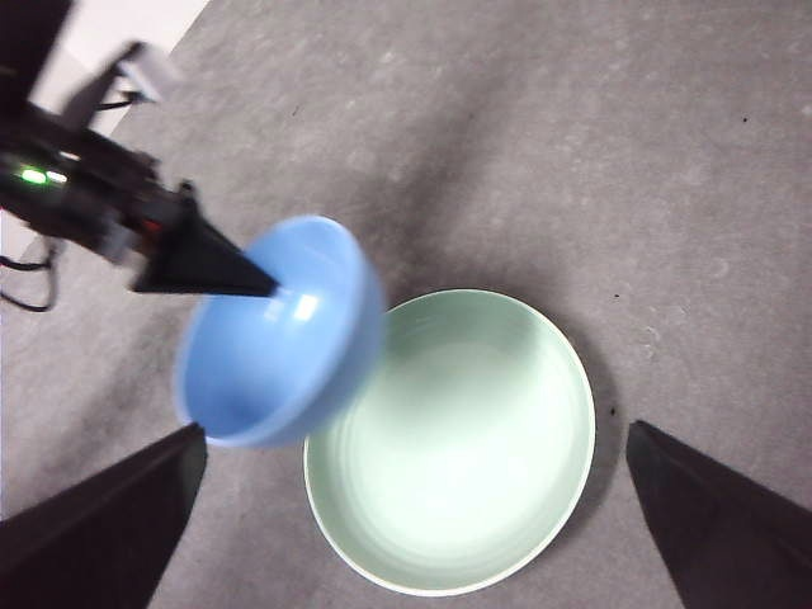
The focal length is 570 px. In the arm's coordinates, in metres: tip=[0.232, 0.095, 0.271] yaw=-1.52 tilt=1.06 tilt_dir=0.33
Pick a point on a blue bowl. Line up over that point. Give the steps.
Blue bowl: pixel (272, 364)
Spot straight below the gripper: (618, 606)
Error right in the picture: about -0.179 m
Error up in the picture: about 0.138 m
Picture right, in the arm's axes = (cos(yaw), sin(yaw)) = (cos(-1.52), sin(-1.52)) = (0.051, -0.999)
Picture up, in the arm's axes = (-sin(yaw), cos(yaw)) = (0.999, 0.051)
Move = error right * picture right + error up * picture up = -0.179 * (0.051, -0.999) + 0.138 * (0.999, 0.051) = (0.129, 0.186) m
Goal = tip + move = (0.232, 0.095) + (0.129, 0.186) = (0.361, 0.281) m
Length of the move = sqrt(0.129^2 + 0.186^2) = 0.226 m
Lined up already (within 0.02 m)? 0.226 >= 0.02, so no
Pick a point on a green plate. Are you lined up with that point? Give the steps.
Green plate: pixel (452, 470)
Spot straight below the gripper: (618, 606)
Error right in the picture: about -0.086 m
Error up in the picture: about 0.080 m
Picture right, in the arm's axes = (cos(yaw), sin(yaw)) = (cos(-1.52), sin(-1.52)) = (0.051, -0.999)
Picture up, in the arm's axes = (-sin(yaw), cos(yaw)) = (0.999, 0.051)
Move = error right * picture right + error up * picture up = -0.086 * (0.051, -0.999) + 0.080 * (0.999, 0.051) = (0.076, 0.090) m
Goal = tip + move = (0.232, 0.095) + (0.076, 0.090) = (0.308, 0.185) m
Length of the move = sqrt(0.076^2 + 0.090^2) = 0.118 m
Lined up (within 0.02 m)? 0.118 >= 0.02, so no
